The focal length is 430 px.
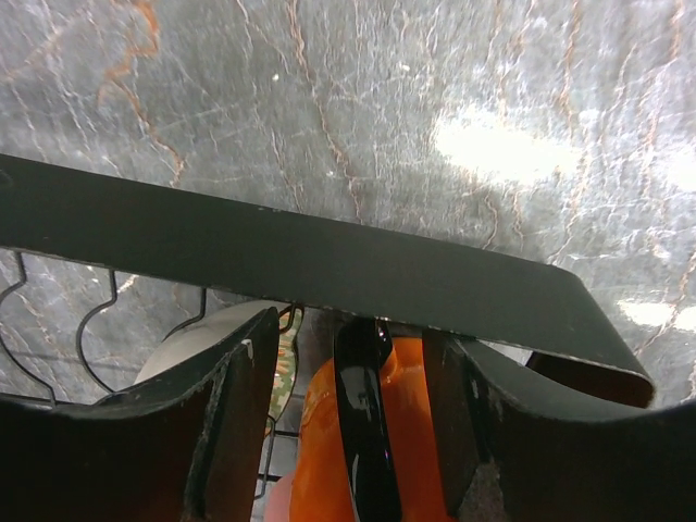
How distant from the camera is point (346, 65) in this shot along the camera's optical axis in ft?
0.481

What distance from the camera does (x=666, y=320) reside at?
0.653ft

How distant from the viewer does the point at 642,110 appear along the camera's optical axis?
0.151 metres

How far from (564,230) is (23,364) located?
27.6 cm

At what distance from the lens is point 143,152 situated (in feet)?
0.538

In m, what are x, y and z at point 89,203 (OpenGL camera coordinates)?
(-0.078, 0.017, -0.125)

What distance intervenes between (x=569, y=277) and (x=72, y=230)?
0.514 feet

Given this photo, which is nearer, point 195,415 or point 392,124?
point 195,415

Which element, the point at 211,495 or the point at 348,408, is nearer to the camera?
the point at 211,495

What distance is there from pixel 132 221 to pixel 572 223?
0.534 ft

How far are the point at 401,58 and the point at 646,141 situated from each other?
0.097 metres

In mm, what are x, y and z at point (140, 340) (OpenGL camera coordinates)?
(-107, -39, -213)

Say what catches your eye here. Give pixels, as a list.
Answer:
- small floral bowl (195, 343)

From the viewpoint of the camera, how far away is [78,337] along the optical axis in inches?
8.36

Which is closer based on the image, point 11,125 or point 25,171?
point 25,171

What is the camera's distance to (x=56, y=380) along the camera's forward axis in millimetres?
229

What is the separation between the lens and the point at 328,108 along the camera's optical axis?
0.505ft

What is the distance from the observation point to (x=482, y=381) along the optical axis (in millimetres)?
83
